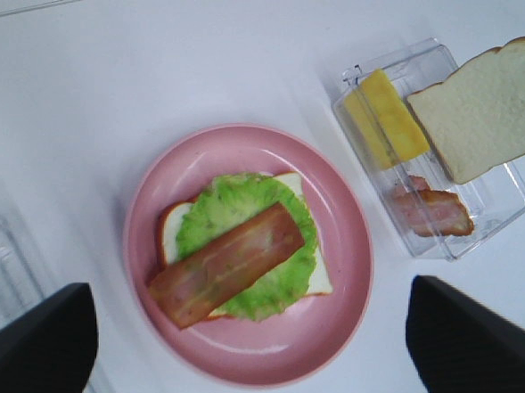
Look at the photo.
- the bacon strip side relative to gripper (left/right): Left
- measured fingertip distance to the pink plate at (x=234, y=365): 237 millimetres
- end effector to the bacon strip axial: 188 millimetres
